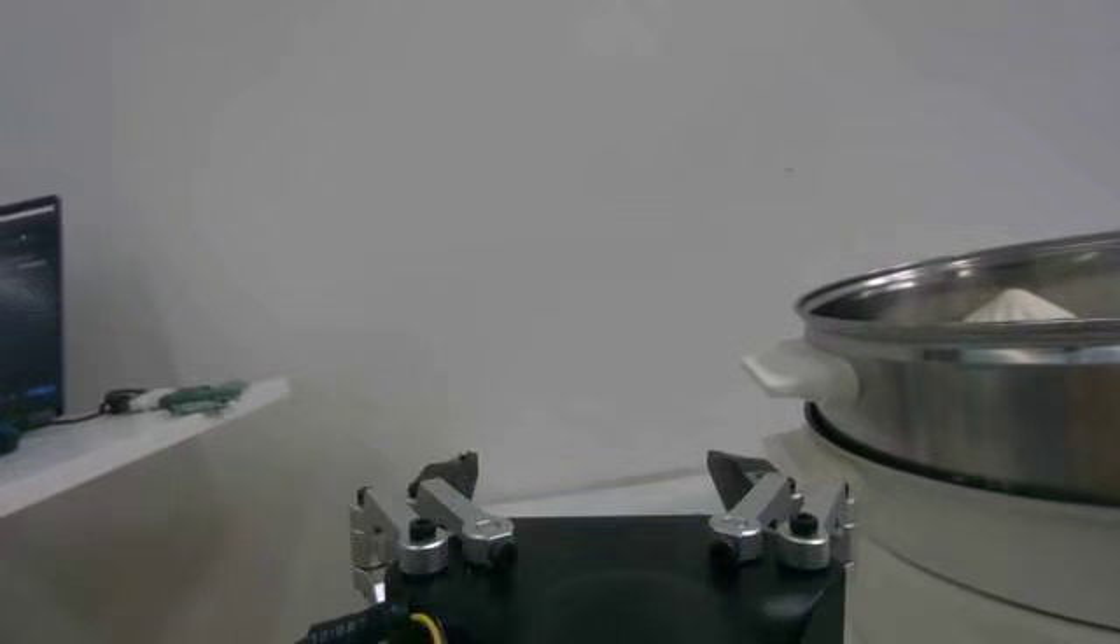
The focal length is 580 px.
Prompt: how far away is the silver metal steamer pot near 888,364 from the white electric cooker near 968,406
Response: 3.7 cm

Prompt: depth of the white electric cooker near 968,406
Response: 24.3 cm

